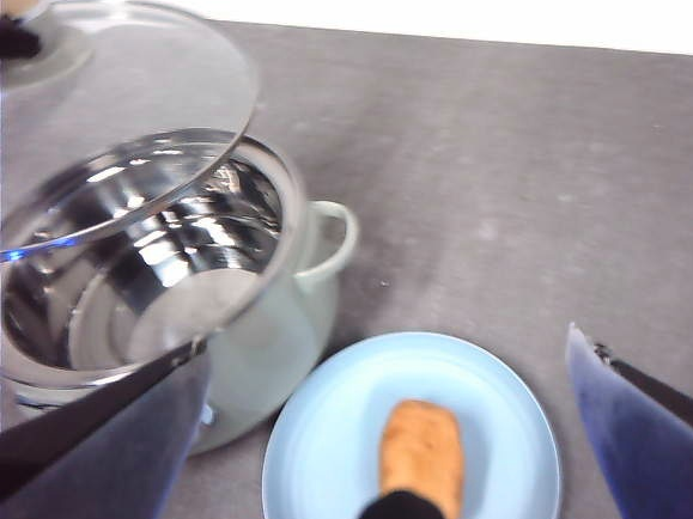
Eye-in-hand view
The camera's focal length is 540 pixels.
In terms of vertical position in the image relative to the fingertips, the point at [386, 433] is further down.
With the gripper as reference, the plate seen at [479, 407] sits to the right.
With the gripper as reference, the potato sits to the right.
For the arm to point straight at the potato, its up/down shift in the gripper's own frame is 0.169 m down.
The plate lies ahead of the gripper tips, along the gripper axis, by 0.220 m.
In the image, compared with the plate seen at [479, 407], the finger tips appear higher.
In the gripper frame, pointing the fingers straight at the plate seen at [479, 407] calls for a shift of 0.066 m right and 0.186 m down.
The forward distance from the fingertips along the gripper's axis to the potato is 0.152 m.
